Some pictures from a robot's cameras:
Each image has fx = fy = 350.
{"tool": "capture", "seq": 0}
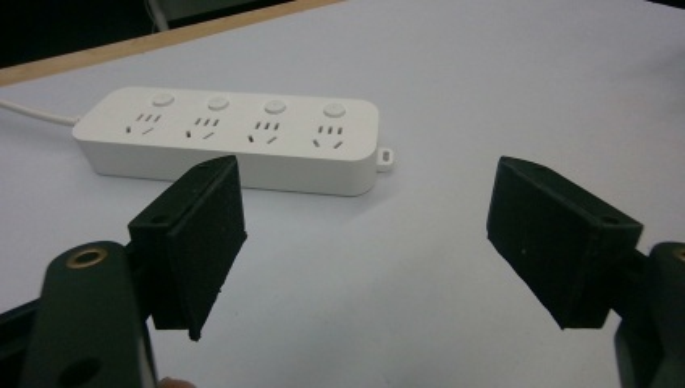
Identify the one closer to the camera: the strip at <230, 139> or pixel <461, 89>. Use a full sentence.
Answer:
Of the strip at <230, 139> and pixel <461, 89>, the one in front from the camera's view is the strip at <230, 139>.
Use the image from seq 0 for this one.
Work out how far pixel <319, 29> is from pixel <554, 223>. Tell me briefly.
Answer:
Pixel <319, 29> and pixel <554, 223> are 41.3 cm apart.
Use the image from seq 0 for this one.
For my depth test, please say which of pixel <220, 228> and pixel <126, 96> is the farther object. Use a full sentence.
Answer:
From the camera's viewpoint, the farther of pixel <220, 228> and pixel <126, 96> is pixel <126, 96>.
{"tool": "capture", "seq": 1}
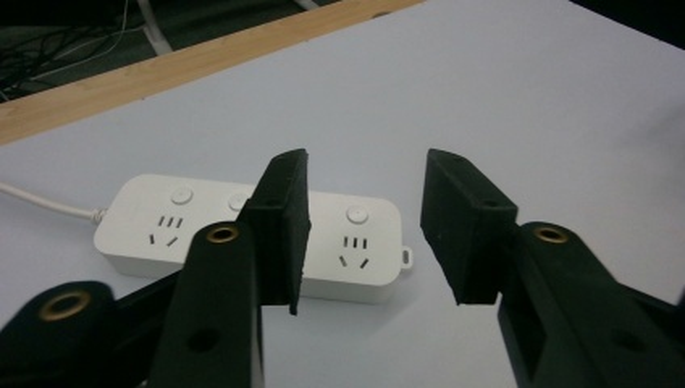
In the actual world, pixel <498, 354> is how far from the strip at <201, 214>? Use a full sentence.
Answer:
As the crow flies, pixel <498, 354> to the strip at <201, 214> is 21.9 cm.
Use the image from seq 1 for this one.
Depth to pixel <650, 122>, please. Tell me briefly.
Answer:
From the lens, pixel <650, 122> is about 37.5 cm away.
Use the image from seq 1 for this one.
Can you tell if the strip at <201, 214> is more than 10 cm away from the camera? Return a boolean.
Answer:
True
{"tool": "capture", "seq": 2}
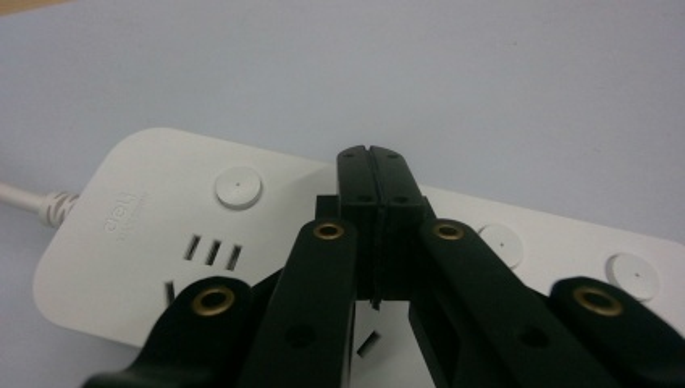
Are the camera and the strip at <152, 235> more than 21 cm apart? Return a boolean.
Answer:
False
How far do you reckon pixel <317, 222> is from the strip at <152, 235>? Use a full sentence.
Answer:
Taking depth into account, pixel <317, 222> and the strip at <152, 235> are 5.7 cm apart.
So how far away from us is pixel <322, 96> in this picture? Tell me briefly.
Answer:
Pixel <322, 96> is at a depth of 18.1 cm.
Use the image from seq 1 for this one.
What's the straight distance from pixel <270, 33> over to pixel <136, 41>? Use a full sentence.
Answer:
In the real scene, pixel <270, 33> and pixel <136, 41> are separated by 143.9 cm, point to point.
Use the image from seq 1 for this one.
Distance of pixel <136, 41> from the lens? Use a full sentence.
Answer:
Seen from the camera, pixel <136, 41> lies at a depth of 156.5 cm.
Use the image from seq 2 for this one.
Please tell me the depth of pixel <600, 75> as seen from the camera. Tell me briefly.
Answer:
Pixel <600, 75> lies at roughly 20.6 cm from the camera.
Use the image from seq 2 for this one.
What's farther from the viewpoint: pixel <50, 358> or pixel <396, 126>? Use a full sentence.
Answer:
Measured from the camera, the farther of pixel <50, 358> and pixel <396, 126> is pixel <396, 126>.
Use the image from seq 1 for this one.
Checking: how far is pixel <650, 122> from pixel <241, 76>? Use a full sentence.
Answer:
The actual distance between pixel <650, 122> and pixel <241, 76> is close to 45.0 cm.
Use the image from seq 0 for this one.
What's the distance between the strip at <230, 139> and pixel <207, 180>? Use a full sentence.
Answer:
The Euclidean distance from the strip at <230, 139> to pixel <207, 180> measures 14.4 cm.
